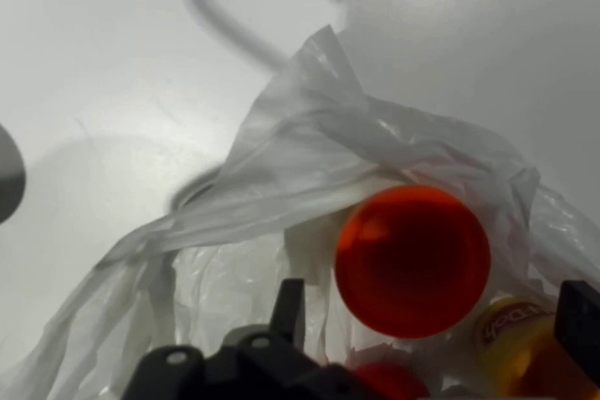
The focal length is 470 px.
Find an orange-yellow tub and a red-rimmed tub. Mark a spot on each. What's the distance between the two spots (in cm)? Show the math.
Orange-yellow tub: at (521, 357), depth: about 17.4 cm
Red-rimmed tub: at (412, 261), depth: about 15.9 cm
Difference in the image plane: about 5.6 cm
Depth difference = 17.4 - 15.9 = 1.5 cm
Straight-line distance = sqrt(difference in the image plane^2 + depth difference^2) = sqrt(5.6^2 + 1.5^2) = 5.8 cm
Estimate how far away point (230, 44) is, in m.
0.183
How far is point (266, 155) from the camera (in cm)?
15.3
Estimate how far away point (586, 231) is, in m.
0.197
